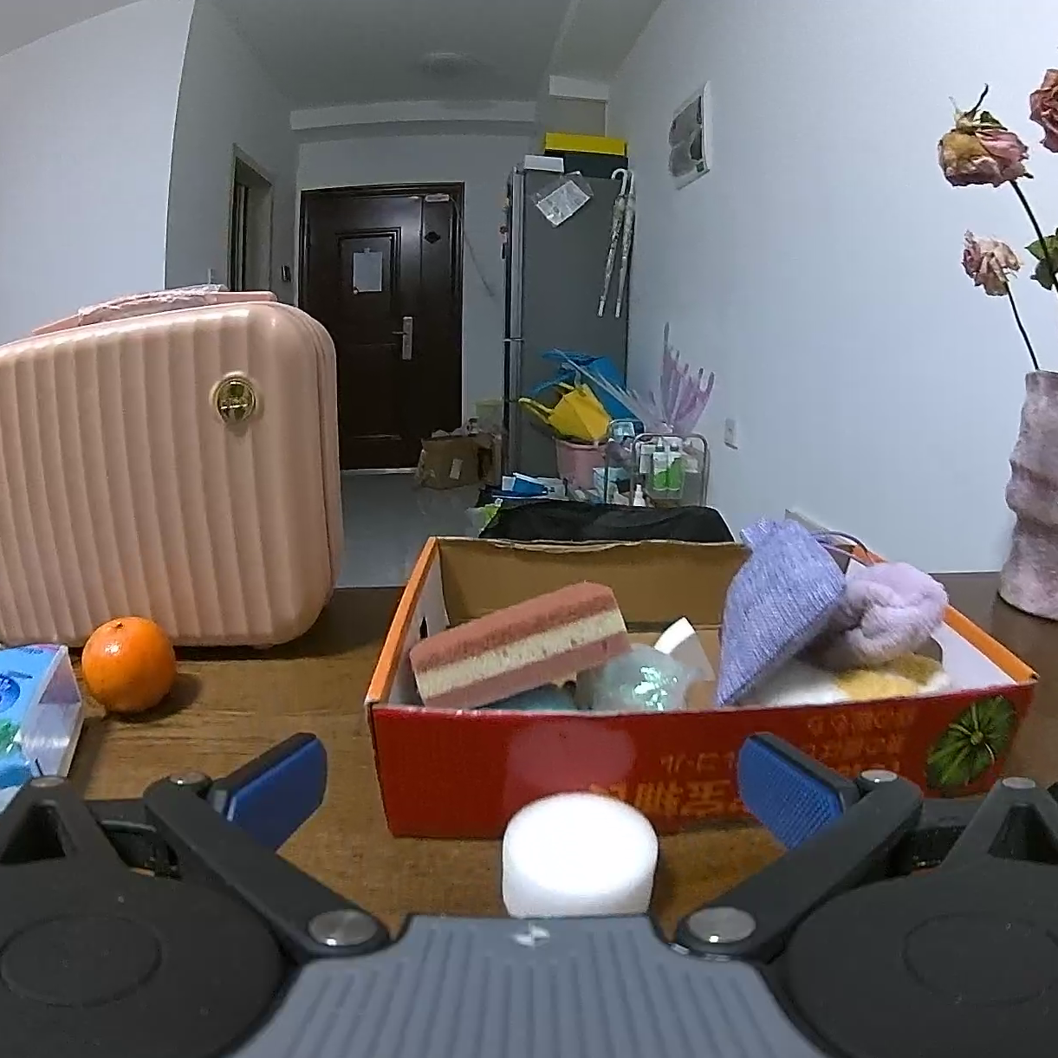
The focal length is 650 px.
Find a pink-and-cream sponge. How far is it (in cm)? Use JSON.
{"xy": [529, 652], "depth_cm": 28.8}
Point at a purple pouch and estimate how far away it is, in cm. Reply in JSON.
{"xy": [780, 606], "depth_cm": 29.2}
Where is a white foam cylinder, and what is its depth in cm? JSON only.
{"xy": [581, 854], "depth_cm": 22.0}
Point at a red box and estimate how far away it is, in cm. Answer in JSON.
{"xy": [692, 762], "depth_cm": 25.3}
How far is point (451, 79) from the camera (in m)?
3.107
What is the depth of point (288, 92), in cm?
303.4
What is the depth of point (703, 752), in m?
0.252
